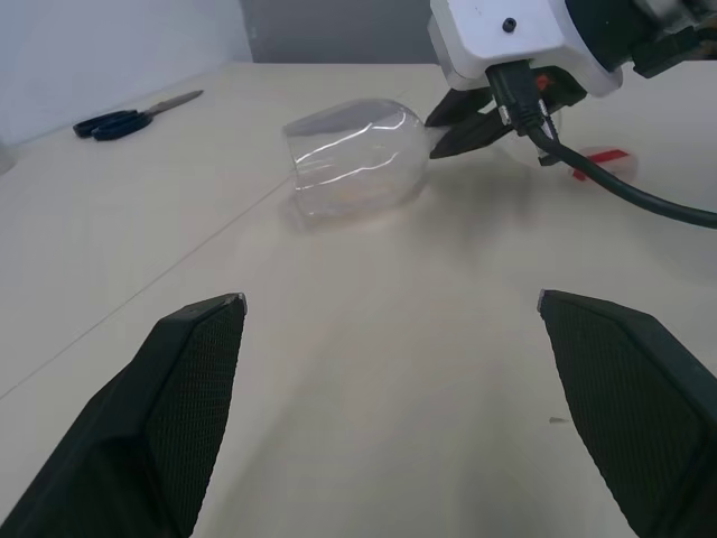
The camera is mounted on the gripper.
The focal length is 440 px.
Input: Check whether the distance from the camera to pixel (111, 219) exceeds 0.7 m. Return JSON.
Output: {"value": false}
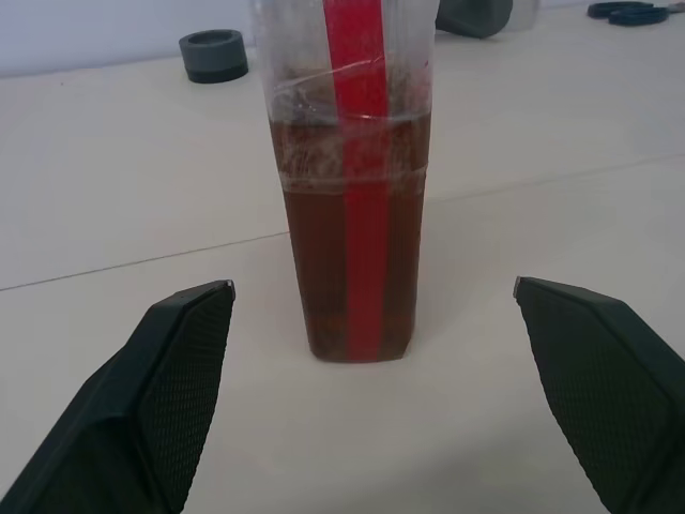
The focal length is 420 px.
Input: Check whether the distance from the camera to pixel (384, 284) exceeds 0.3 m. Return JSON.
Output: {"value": false}
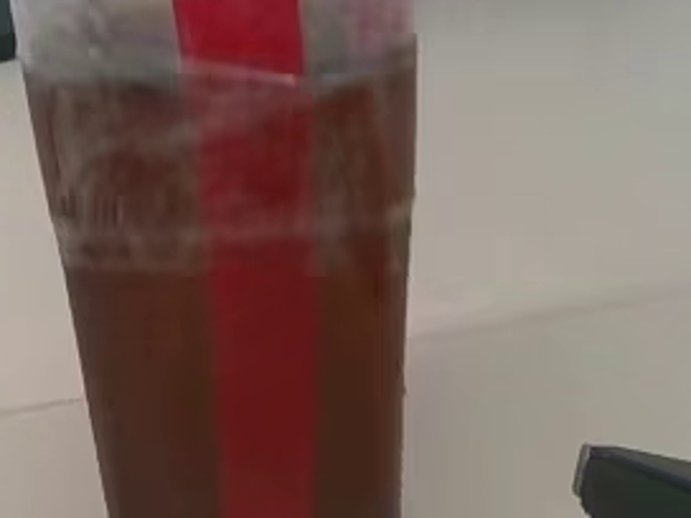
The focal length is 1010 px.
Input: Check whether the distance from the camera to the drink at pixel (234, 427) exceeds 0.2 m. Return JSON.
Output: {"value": false}
